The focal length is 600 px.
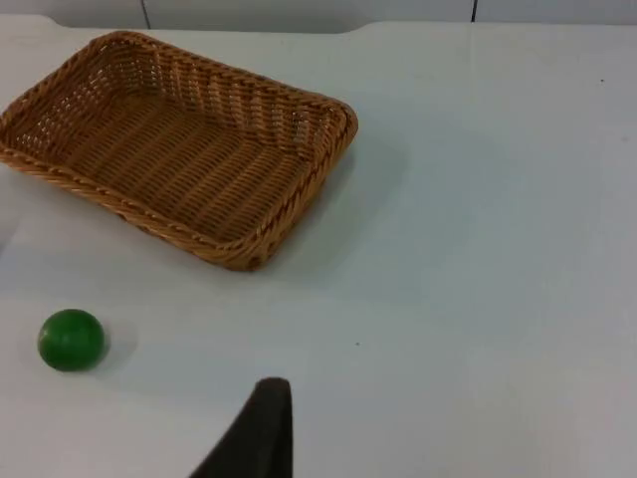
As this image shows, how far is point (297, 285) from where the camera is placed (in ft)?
1.600

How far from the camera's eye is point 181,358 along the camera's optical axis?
17.61 inches

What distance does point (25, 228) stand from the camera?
539 mm

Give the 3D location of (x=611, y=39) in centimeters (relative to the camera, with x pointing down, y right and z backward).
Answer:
(-24.9, 33.7, -70.0)

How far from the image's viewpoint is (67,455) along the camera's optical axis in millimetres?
402

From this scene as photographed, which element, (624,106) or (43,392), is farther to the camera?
(624,106)

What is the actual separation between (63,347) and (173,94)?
0.299 meters

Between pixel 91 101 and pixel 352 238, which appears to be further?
pixel 91 101

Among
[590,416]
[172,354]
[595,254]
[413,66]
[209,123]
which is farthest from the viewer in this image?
[413,66]

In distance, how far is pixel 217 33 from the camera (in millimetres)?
741

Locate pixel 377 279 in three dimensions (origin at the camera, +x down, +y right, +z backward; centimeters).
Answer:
(1.9, 4.9, -48.8)

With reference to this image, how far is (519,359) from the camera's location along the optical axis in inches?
17.19

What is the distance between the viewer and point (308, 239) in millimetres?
518

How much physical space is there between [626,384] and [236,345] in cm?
27.6

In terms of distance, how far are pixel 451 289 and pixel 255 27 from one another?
464 mm

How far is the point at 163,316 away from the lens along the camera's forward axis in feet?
1.549

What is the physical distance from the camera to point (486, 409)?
1.355ft

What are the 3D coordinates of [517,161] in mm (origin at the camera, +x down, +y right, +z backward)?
(-89, 187, -572)

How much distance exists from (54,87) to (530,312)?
1.529ft

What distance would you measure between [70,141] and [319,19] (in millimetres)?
343

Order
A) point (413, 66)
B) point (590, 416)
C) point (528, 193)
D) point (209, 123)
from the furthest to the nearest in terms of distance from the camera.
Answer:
point (413, 66) > point (209, 123) > point (528, 193) > point (590, 416)

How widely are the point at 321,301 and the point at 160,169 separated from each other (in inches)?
8.13

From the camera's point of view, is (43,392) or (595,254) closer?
(43,392)
